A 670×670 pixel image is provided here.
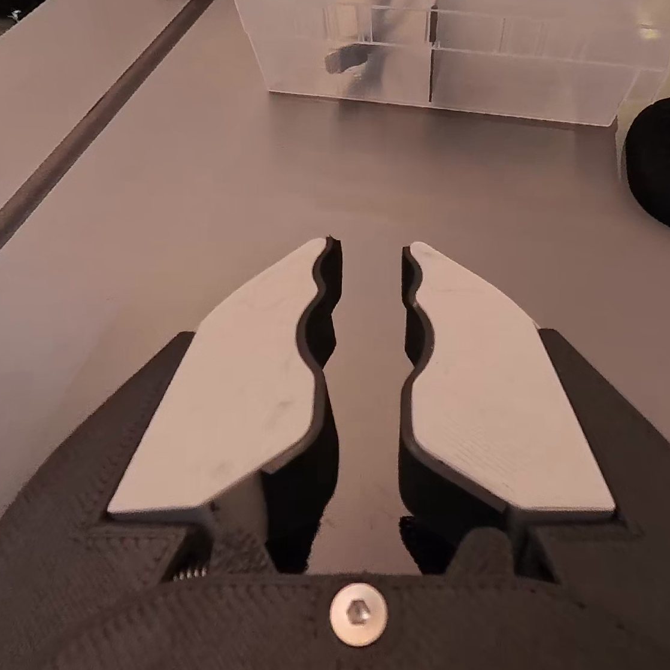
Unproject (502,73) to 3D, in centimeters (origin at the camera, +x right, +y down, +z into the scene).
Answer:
(11.6, -17.9, 29.9)

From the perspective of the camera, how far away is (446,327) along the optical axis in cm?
9.4

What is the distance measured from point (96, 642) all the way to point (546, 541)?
2.00 inches

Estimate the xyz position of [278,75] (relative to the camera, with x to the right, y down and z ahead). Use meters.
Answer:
(-0.042, -0.205, 0.361)

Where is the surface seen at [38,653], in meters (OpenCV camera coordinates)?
(-0.030, 0.032, 0.058)

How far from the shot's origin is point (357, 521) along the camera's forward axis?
21.9 cm

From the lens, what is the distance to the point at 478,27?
0.904ft

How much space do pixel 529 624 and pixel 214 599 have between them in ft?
0.11

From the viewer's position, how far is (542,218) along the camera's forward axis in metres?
0.29

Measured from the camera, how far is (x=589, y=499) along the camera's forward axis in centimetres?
6.5

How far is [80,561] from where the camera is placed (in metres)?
0.07

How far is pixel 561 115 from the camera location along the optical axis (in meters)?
0.31

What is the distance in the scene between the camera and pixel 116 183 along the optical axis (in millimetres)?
341

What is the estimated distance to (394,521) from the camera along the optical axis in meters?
0.22
